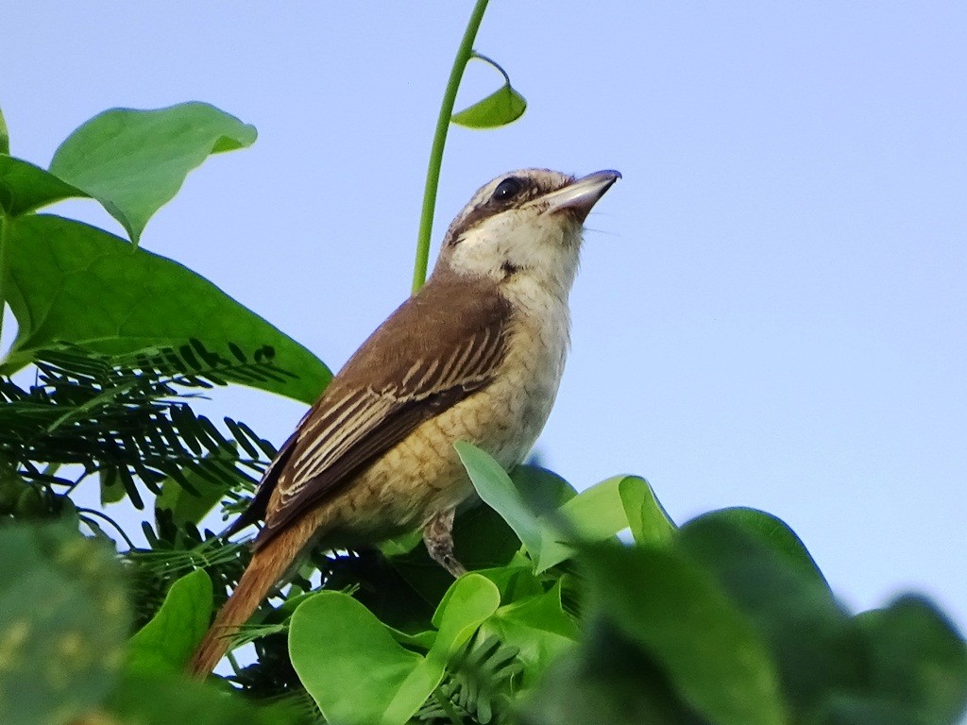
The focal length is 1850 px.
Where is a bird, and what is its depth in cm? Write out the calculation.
Location: (429, 393)
Edge pixels: (204, 675), (602, 172)
Size in the image = sqrt((602 - 204)^2 + (675 - 172)^2) = 641 px
Actual size: about 19.0 cm
Depth = focal length * actual size / size in the image = 1850 * 19.0 / 641 = 54.8 cm
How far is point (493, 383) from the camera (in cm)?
55.2
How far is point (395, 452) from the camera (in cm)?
54.0
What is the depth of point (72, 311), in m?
0.402
